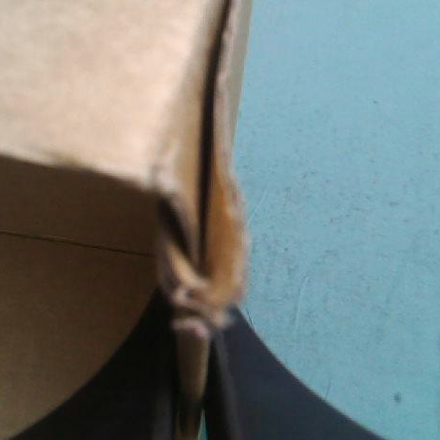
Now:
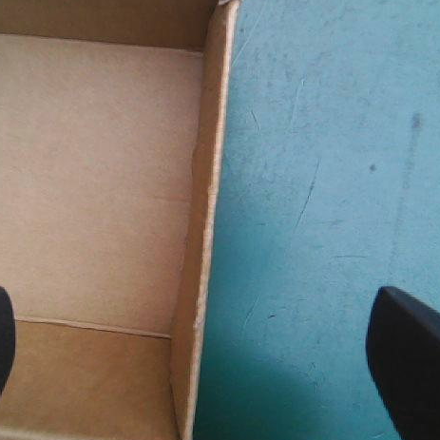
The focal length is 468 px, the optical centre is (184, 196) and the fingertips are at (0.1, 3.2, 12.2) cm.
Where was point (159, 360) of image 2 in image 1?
out of view
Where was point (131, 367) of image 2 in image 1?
out of view
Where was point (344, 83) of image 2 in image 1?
[355, 287]
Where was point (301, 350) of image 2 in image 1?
out of view
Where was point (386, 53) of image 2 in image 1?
[401, 258]
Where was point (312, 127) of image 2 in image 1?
[319, 337]
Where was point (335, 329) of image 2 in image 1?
out of view
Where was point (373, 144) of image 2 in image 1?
[395, 366]
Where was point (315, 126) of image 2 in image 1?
[324, 336]
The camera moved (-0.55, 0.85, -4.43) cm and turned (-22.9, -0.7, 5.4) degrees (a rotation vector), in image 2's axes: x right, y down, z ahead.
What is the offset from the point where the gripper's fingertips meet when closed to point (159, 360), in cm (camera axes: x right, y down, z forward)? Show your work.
In image 1: out of view, so can't triangulate
Estimated depth ≈ 25.7 cm
Right of the camera = (x - centre x) × depth / focal length = (159 - 184) × 25.7 / 468 = -1.4 cm
Down from the camera = (y - centre y) × depth / focal length = (360 - 196) × 25.7 / 468 = 9.0 cm
Offset = (right, down, depth) - fingertips = (-1.4, 9.0, 25.7) - (0.1, 3.2, 12.2) = (-1.5, 5.8, 13.5) cm
Would closing now pinch that exact spot? no
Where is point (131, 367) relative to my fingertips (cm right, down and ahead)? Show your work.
In image 1: out of view, so can't triangulate
Estimated depth ≈ 24.4 cm
Right of the camera = (x - centre x) × depth / focal length = (131 - 184) × 24.4 / 468 = -2.8 cm
Down from the camera = (y - centre y) × depth / focal length = (367 - 196) × 24.4 / 468 = 8.9 cm
Offset = (right, down, depth) - fingertips = (-2.8, 8.9, 24.4) - (0.1, 3.2, 12.2) = (-2.9, 5.7, 12.2) cm
Would closing now pinch that exact spot? no
